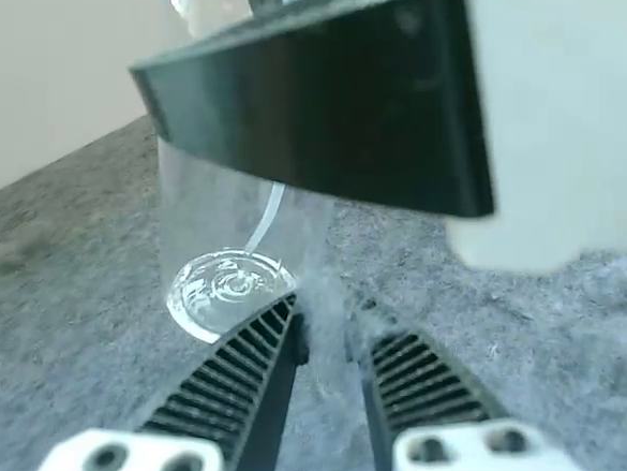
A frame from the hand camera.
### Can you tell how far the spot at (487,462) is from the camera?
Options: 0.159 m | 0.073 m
0.073 m

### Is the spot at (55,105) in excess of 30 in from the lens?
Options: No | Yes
No

